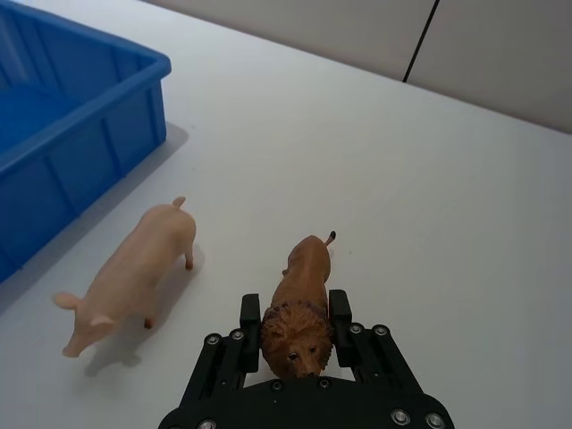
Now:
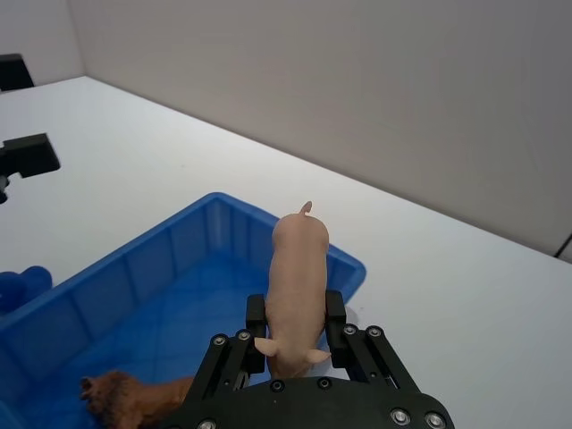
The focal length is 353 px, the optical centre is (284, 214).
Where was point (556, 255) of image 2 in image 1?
[404, 79]
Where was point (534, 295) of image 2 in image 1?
[373, 108]
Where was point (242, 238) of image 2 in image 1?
[43, 58]
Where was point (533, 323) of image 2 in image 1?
[366, 128]
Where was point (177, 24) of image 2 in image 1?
out of view
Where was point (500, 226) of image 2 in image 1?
[352, 55]
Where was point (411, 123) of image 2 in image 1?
out of view
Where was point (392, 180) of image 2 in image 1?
[247, 17]
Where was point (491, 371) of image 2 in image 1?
[317, 165]
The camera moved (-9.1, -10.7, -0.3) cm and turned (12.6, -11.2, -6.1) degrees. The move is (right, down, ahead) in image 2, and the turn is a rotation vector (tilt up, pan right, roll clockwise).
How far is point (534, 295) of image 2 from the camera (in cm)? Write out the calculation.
In image 1: (373, 108)
Lens distortion: small
With the camera's turn undone = (373, 108) rotated by (-12.6, 11.2, 6.1) degrees = (453, 198)
Parallax in y = 198 − 295 = -97 px
Pixels from centre = 198 − 214 = -16 px
Depth = (focal length × move down − pixels from centre × move ahead) ÷ parallax = (353 × (-10.7) − (-16) × (-0.3)) ÷ (-97) = (-3777.1 − 4.8) ÷ (-97) = -3781.9 ÷ (-97) = 39.0 cm
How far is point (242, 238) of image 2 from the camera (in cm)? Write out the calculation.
In image 1: (43, 58)
Lens distortion: small
With the camera's turn undone = (43, 58) rotated by (-12.6, 11.2, 6.1) degrees = (156, 137)
Parallax in y = 137 − 238 = -101 px
Pixels from centre = 137 − 214 = -77 px
Depth = (focal length × move down − pixels from centre × move ahead) ÷ parallax = (353 × (-10.7) − (-77) × (-0.3)) ÷ (-101) = (-3777.1 − 23.1) ÷ (-101) = -3800.2 ÷ (-101) = 37.6 cm
